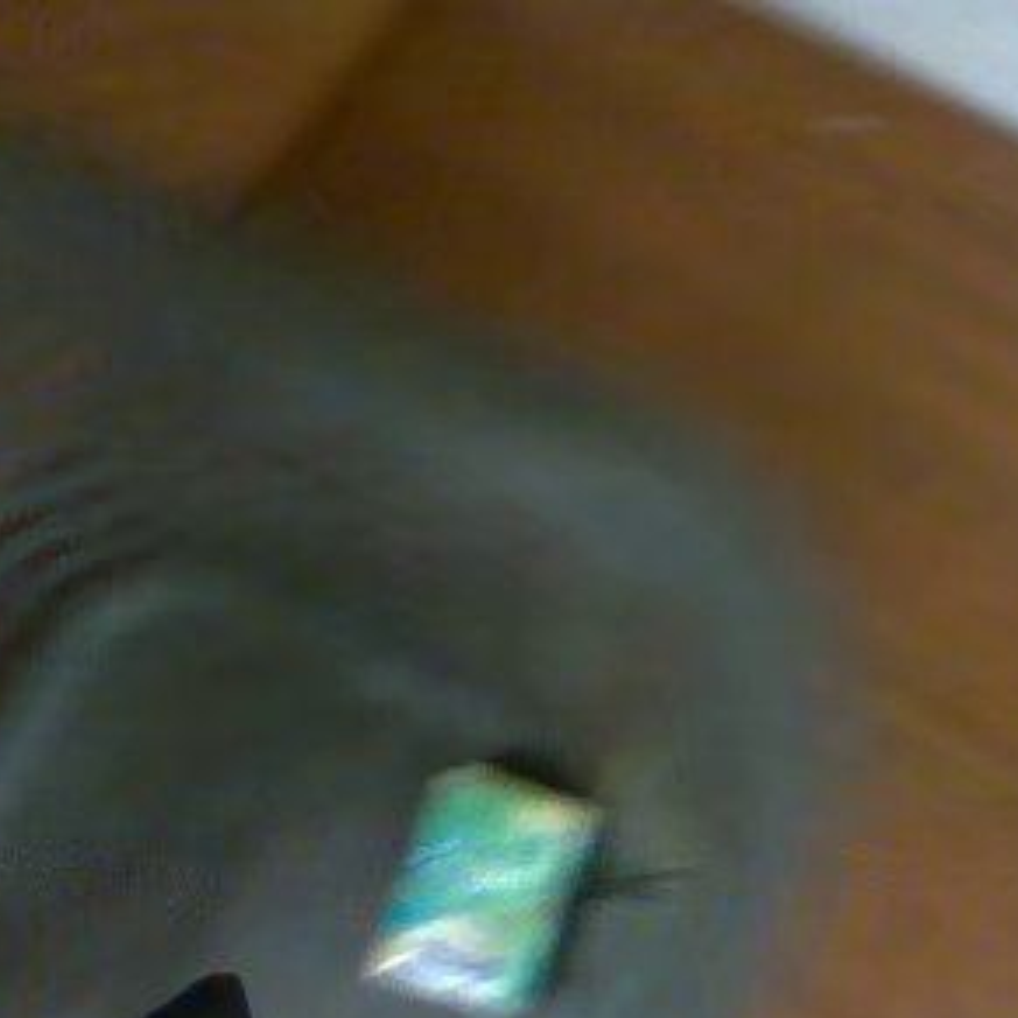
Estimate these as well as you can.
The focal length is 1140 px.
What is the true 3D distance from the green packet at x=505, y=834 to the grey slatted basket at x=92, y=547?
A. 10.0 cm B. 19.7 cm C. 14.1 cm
B.
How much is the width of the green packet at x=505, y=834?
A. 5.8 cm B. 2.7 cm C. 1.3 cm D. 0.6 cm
A.
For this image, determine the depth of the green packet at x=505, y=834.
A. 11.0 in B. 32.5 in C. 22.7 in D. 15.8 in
D.
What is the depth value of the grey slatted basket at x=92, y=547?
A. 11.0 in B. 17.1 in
B.
